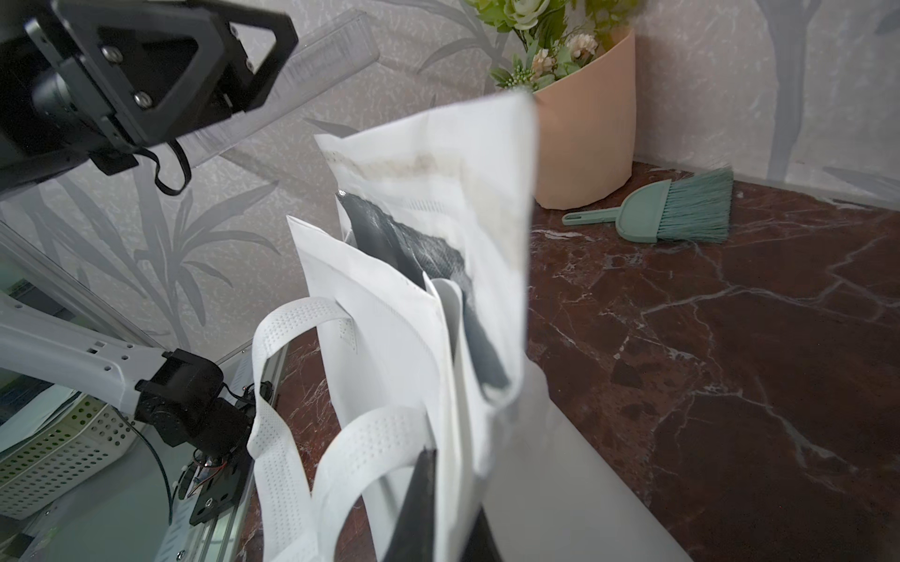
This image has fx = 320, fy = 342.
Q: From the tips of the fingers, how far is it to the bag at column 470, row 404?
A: 3.4 cm
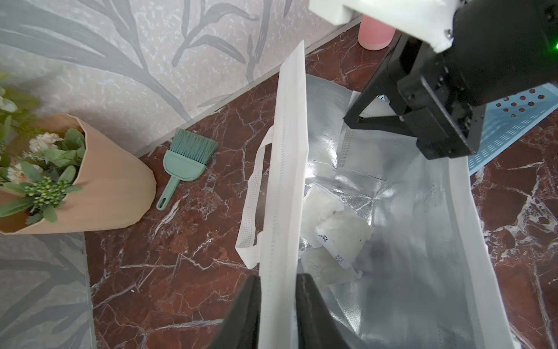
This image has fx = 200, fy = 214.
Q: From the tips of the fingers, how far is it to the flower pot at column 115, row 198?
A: 41.3 cm
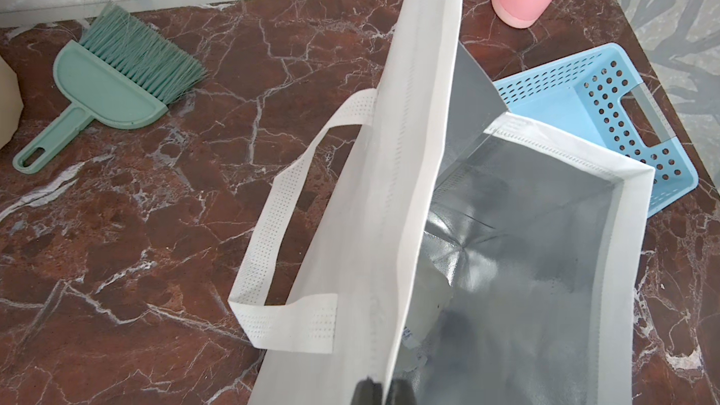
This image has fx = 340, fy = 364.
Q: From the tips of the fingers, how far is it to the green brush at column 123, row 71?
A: 44.8 cm
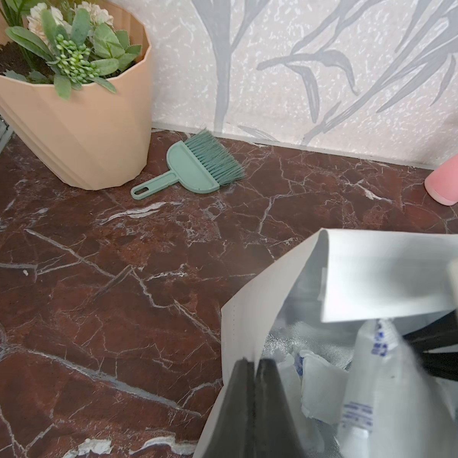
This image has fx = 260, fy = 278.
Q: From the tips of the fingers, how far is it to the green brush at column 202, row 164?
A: 42.3 cm
